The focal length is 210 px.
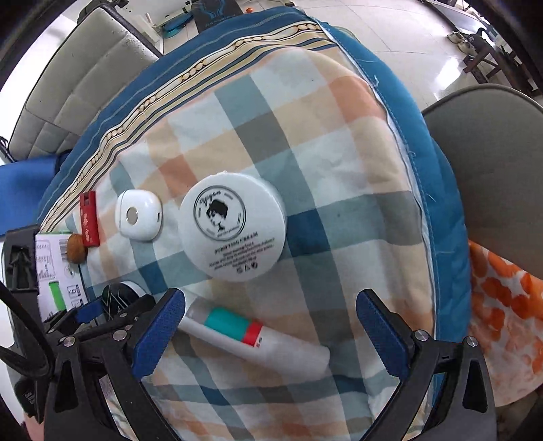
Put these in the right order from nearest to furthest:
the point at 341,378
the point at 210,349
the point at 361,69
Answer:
the point at 361,69, the point at 341,378, the point at 210,349

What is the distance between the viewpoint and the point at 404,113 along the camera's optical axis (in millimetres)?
93

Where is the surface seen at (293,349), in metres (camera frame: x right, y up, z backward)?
(0.018, -0.089, -0.138)

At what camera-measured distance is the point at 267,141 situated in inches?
4.92

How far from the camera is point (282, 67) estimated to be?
0.357ft

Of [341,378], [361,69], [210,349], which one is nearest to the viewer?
[361,69]

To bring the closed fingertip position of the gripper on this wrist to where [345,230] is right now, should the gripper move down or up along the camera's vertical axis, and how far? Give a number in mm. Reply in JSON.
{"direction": "up", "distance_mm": 37}

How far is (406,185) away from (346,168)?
0.04 metres

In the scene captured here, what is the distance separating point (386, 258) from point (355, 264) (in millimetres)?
20

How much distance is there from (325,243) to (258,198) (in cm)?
5.1

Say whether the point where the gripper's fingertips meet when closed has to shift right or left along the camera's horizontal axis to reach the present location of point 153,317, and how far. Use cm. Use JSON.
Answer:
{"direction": "left", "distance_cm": 5.2}

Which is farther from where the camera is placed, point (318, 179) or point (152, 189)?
point (152, 189)

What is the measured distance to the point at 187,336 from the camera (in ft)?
0.54

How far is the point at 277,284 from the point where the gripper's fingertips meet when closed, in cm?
1.7

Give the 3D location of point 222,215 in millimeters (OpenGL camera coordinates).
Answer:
(-27, 9, -117)

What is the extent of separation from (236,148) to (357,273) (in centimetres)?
11.4

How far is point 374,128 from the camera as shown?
9.7cm

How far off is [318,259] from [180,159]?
12.4cm

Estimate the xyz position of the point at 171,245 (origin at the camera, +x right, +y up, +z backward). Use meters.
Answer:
(-0.080, -0.012, -0.160)

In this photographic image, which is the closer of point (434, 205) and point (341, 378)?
point (434, 205)

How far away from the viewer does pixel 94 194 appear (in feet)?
0.59

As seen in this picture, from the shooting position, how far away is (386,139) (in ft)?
0.31

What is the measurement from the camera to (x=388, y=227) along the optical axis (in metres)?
0.11

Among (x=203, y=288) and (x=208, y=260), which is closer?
(x=208, y=260)

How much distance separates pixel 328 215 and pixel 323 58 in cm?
10.7

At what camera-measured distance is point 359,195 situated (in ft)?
0.36

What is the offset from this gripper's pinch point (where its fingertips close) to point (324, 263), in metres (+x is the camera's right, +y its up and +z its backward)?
(0.035, 0.015, -0.002)
